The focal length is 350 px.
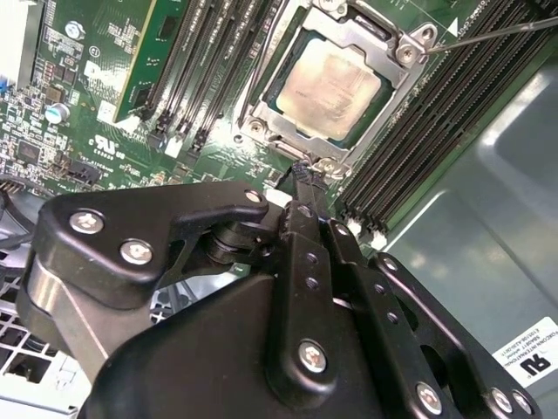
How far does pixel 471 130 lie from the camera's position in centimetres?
19.4

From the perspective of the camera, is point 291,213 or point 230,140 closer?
point 291,213

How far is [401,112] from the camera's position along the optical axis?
18.8cm

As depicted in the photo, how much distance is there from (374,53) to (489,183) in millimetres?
90

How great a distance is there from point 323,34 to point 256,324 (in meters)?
0.14

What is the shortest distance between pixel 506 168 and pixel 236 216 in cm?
14.9

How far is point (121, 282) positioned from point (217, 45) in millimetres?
138

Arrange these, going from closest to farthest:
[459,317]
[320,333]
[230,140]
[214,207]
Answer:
[320,333]
[214,207]
[459,317]
[230,140]

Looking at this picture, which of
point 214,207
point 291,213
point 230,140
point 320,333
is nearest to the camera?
point 320,333

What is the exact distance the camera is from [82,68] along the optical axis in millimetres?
173

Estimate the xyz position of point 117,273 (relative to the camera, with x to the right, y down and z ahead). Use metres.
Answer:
(-0.030, 0.012, 0.064)

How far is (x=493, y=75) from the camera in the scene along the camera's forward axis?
0.18 m

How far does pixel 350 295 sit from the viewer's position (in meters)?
0.10

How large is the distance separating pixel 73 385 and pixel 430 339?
20.2cm

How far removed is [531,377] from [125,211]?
0.15 metres

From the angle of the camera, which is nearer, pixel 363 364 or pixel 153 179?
pixel 363 364

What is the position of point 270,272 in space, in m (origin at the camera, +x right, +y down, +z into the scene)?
(-0.002, 0.018, 0.096)

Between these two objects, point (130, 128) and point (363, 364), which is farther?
point (130, 128)

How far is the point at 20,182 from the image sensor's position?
208mm

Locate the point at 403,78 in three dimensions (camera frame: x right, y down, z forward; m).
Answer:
(0.063, -0.065, 0.172)

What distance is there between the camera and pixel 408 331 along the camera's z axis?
8.3 centimetres

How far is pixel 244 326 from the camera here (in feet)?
0.23

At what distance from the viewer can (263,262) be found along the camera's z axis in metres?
0.11
